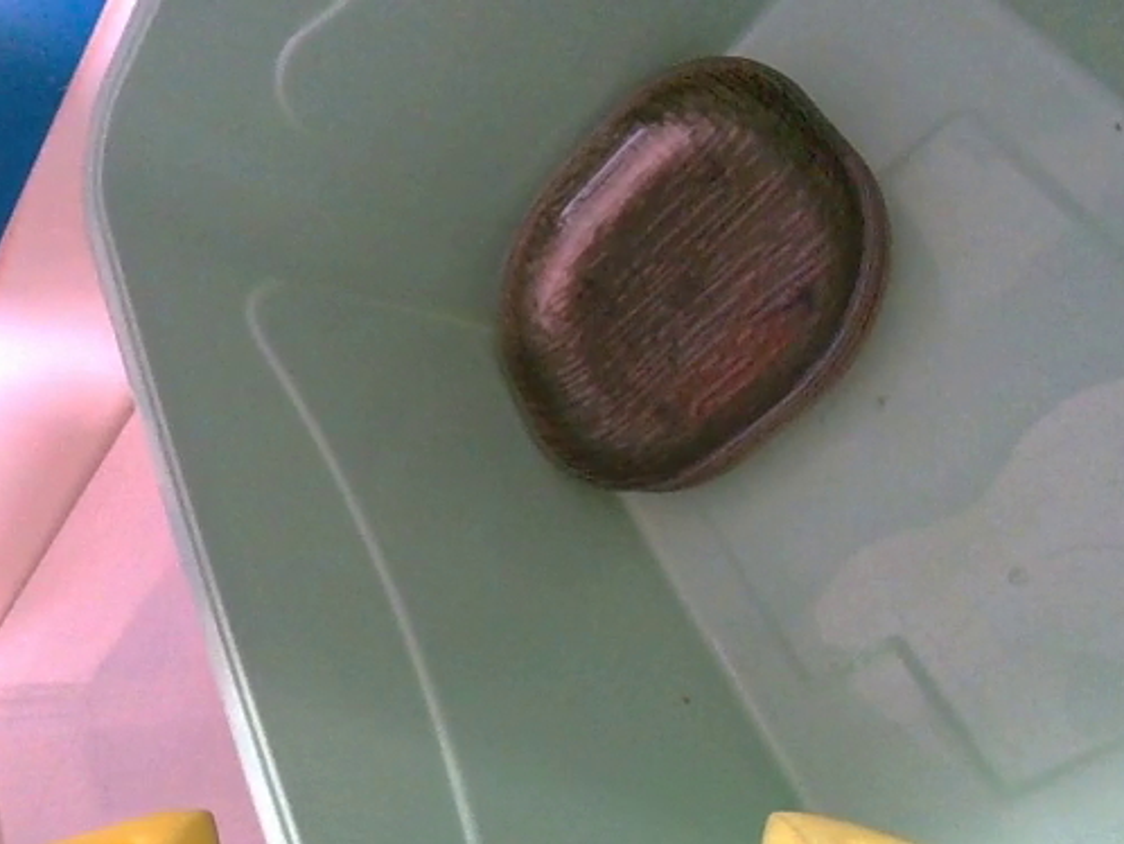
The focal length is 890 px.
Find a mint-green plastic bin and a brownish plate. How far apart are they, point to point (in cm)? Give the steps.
Mint-green plastic bin: pixel (348, 678), depth ≈ 22.3 cm
Brownish plate: pixel (698, 271), depth ≈ 33.2 cm
Difference across the image ≈ 17.8 cm
Depth difference = 33.2 - 22.3 = 10.9 cm
Straight-line distance = √(difference across the image² + depth difference²) = √(17.8² + 10.9²) = 20.9 cm
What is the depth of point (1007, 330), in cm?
27.2
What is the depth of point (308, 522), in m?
0.248
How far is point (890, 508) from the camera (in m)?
0.293
